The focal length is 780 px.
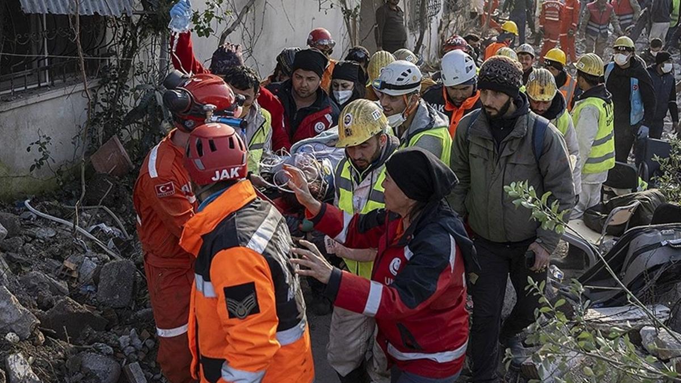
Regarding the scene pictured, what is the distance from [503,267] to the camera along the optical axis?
4660 mm

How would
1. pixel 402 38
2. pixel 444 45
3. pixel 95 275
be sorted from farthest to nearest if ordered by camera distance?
pixel 402 38
pixel 444 45
pixel 95 275

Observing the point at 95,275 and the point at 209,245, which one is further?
the point at 95,275

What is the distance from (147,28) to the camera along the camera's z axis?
7094mm

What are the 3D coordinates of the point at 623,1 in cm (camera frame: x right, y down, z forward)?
(667, -447, 1828)

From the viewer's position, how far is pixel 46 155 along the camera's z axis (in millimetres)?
6320

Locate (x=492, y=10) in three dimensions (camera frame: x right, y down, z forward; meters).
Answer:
(4.36, -5.18, 22.23)

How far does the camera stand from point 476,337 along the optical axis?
4.66 m

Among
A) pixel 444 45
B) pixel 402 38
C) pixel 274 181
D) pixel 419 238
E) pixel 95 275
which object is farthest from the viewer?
pixel 402 38

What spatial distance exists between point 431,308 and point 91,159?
13.7 feet

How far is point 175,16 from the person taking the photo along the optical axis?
19.3ft

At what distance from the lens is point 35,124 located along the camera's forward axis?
6.28m

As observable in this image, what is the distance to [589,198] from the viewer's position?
708 cm

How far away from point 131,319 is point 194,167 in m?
2.55

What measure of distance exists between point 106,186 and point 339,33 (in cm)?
737

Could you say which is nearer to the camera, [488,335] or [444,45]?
[488,335]

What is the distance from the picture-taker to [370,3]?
1394cm

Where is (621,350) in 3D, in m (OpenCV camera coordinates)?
(0.92, 0.52, 2.53)

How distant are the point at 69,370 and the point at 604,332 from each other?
3.22 m

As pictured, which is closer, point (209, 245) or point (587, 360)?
point (209, 245)

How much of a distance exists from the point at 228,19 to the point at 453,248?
6.69 meters

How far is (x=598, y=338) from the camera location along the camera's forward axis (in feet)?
8.20

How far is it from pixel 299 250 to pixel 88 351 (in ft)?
7.33
